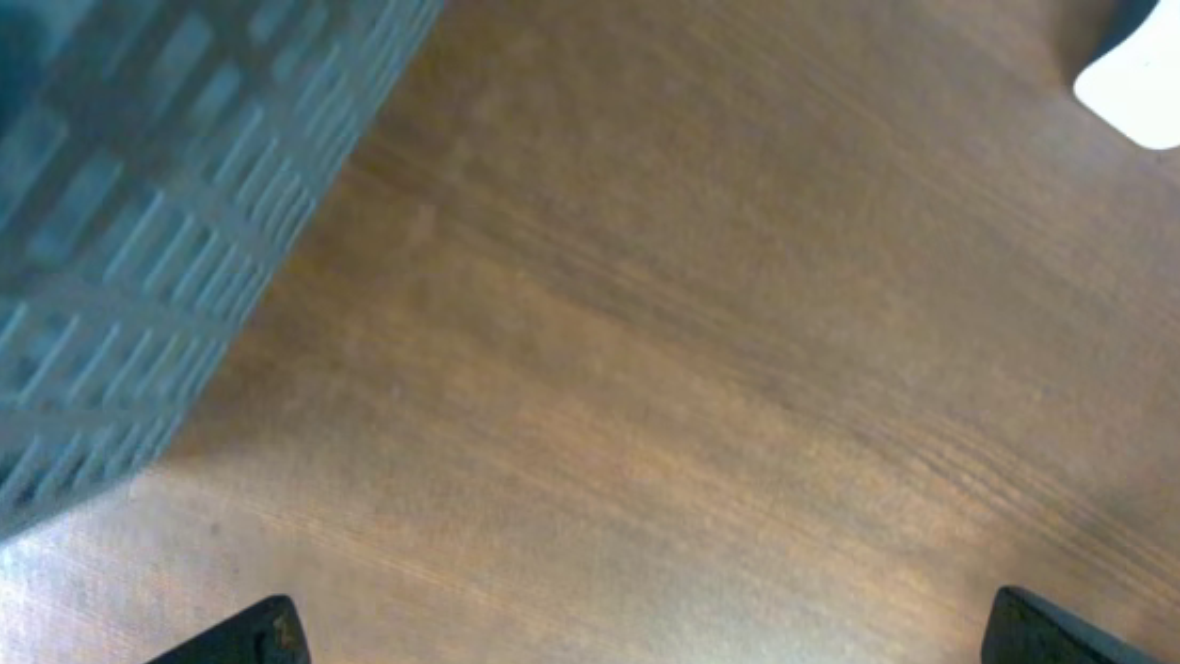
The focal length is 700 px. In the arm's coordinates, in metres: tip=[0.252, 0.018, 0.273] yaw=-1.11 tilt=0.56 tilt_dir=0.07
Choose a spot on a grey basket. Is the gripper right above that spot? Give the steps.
Grey basket: pixel (167, 116)
Spot straight below the gripper: (523, 479)
Error right in the picture: about -0.094 m
Error up in the picture: about 0.098 m
Picture right, in the arm's axes = (cos(yaw), sin(yaw)) = (cos(-1.11), sin(-1.11)) = (0.445, -0.896)
Picture up, in the arm's axes = (-sin(yaw), cos(yaw)) = (0.896, 0.445)
Move = error right * picture right + error up * picture up = -0.094 * (0.445, -0.896) + 0.098 * (0.896, 0.445) = (0.046, 0.128) m
Goal = tip + move = (0.252, 0.018) + (0.046, 0.128) = (0.298, 0.146) m
Distance to move = sqrt(0.046^2 + 0.128^2) = 0.136 m
Lined up (within 0.02 m)? 0.136 >= 0.02, so no
